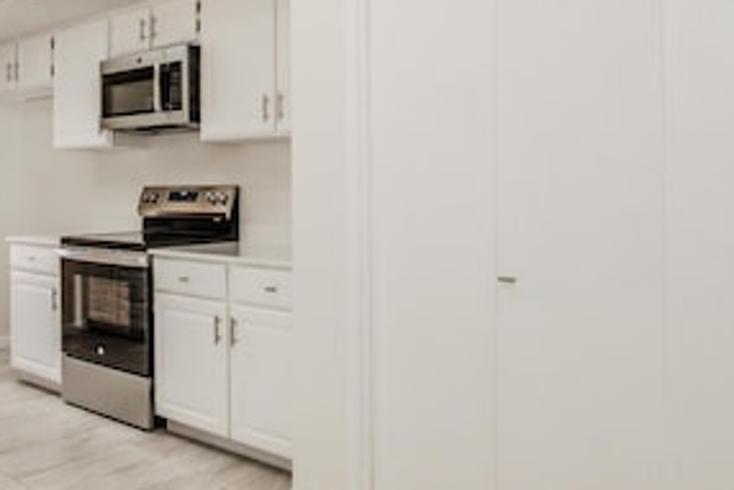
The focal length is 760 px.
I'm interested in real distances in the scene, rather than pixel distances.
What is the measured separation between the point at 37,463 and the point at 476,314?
2.03m

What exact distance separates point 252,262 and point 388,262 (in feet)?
2.63

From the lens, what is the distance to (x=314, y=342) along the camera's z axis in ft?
9.30

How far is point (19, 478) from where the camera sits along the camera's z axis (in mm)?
3046

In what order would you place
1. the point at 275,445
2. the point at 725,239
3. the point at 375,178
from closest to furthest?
the point at 725,239 < the point at 375,178 < the point at 275,445

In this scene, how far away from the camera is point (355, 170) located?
2.69 metres

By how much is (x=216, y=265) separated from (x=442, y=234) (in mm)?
1233

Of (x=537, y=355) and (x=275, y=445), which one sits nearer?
(x=537, y=355)

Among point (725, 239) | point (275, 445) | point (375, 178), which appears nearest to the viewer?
point (725, 239)

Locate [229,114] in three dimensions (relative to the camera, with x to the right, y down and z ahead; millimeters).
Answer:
(-670, -634, 3594)

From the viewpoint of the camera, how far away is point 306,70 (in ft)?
9.11

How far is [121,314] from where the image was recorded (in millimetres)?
3771

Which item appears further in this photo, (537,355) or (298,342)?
(298,342)

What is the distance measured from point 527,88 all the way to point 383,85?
499 millimetres

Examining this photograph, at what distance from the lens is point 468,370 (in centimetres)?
256

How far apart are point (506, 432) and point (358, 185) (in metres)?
0.90

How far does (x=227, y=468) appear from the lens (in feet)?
11.0

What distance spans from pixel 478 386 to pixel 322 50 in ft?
4.10

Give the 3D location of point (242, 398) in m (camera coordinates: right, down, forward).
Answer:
(-0.56, 0.66, 3.35)

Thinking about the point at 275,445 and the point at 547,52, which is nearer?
the point at 547,52

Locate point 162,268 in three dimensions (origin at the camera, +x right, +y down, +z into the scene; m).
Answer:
(-1.00, 0.11, 3.63)

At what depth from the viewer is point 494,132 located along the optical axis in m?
2.45

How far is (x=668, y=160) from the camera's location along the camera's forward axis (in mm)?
2184
